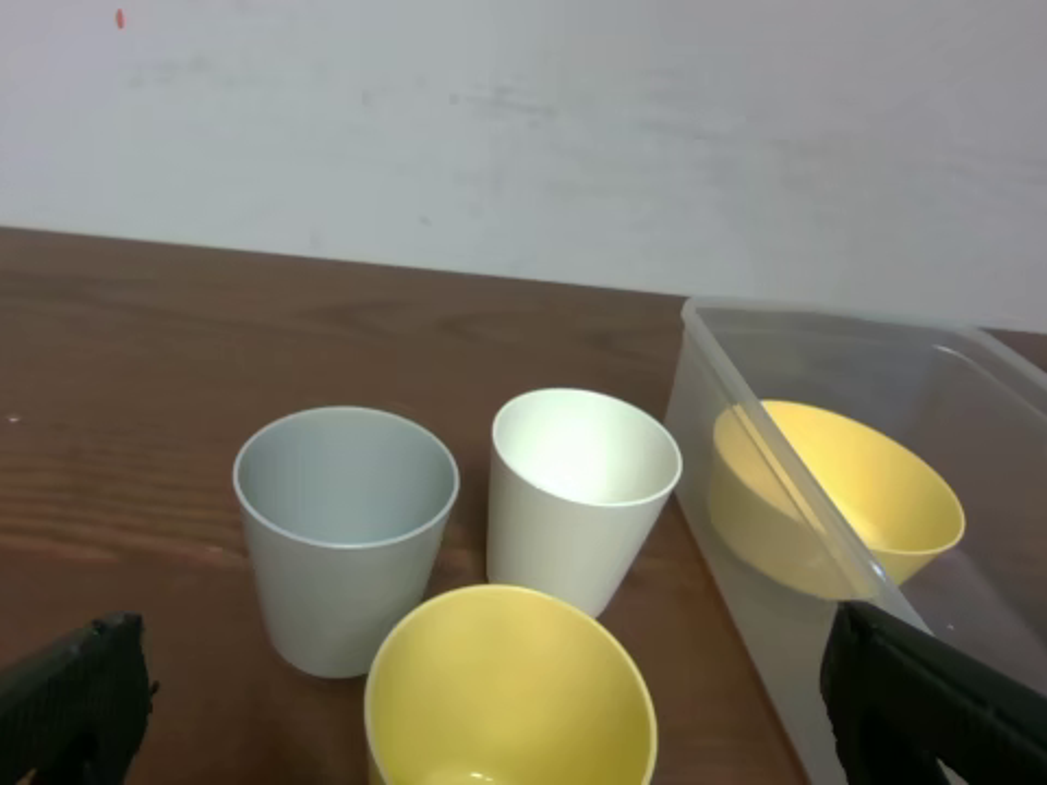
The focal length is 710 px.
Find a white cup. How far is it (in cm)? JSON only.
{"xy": [585, 461], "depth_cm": 32.2}
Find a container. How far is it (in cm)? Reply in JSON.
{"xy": [1041, 596], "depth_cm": 34.4}
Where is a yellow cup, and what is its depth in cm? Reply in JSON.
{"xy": [507, 698], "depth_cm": 22.6}
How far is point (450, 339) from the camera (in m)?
0.512
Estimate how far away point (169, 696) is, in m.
0.258
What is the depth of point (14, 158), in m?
0.540
